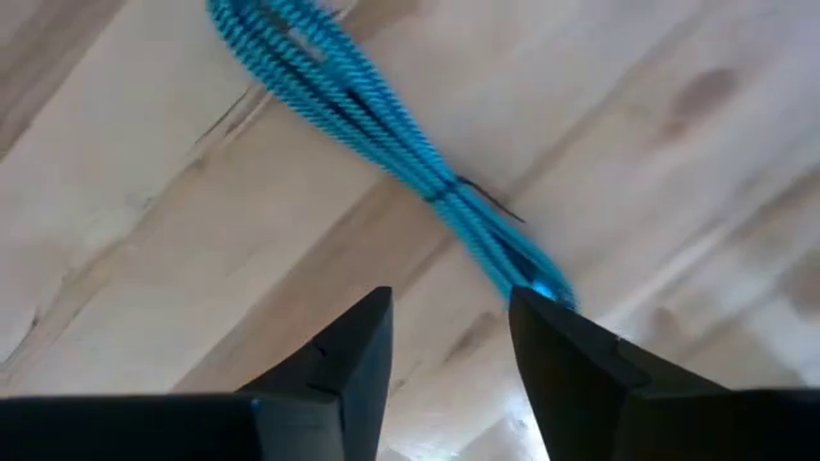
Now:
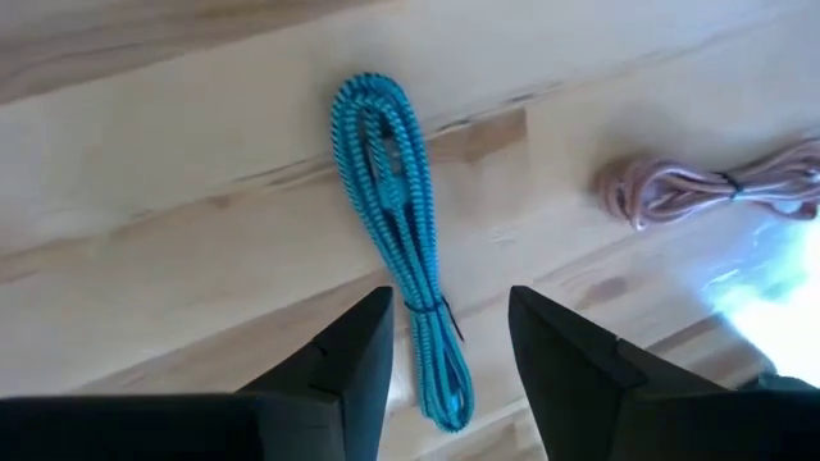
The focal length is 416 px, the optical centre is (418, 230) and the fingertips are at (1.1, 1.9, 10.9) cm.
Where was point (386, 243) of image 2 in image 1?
[353, 137]
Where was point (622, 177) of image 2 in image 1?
out of view
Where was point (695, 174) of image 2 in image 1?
out of view
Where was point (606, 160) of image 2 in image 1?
out of view
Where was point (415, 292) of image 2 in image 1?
[417, 180]
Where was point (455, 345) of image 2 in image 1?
[508, 225]
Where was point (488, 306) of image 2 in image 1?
[542, 172]
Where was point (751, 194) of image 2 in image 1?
out of view
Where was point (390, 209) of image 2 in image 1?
[334, 101]
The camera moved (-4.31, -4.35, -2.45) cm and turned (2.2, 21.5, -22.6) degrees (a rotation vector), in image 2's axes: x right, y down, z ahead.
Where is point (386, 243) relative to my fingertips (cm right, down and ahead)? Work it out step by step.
Match in image 1: (353, 137)
Lens distortion: small
Corrected for the turn = (353, 137) rotated by (-2.2, -21.5, 22.6) degrees = (226, 91)
Parallax in x = 226 - 386 = -160 px
Pixels from centre = 226 - 418 = -192 px
Depth = (focal length · move right - pixels from centre · move ahead) / parallax = (416 · (-4.31) - (-192) · (-2.45)) / (-160) = (-1792.96 - 470.4) / (-160) = -2263.36 / (-160) = 14.1 cm
Right of the camera = (x - centre x) · depth / focal length = (386 - 418) · 14.1 / 416 = -1.1 cm
Down from the camera = (y - centre y) · depth / focal length = (243 - 230) · 14.1 / 416 = 0.4 cm
Offset = (right, down, depth) - fingertips = (-1.1, 0.4, 14.1) - (1.1, 1.9, 10.9) = (-2.2, -1.5, 3.2) cm
Between the fingers? no
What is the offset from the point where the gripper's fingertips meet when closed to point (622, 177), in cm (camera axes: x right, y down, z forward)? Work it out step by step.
Match in image 1: out of view, so can't triangulate
Depth by eye ≈ 17.1 cm
Right of the camera = (x - centre x) · depth / focal length = (622 - 418) · 17.1 / 416 = 8.4 cm
Down from the camera = (y - centre y) · depth / focal length = (177 - 230) · 17.1 / 416 = -2.2 cm
Offset = (right, down, depth) - fingertips = (8.4, -2.2, 17.1) - (1.1, 1.9, 10.9) = (7.3, -4.1, 6.2) cm
Between the fingers? no
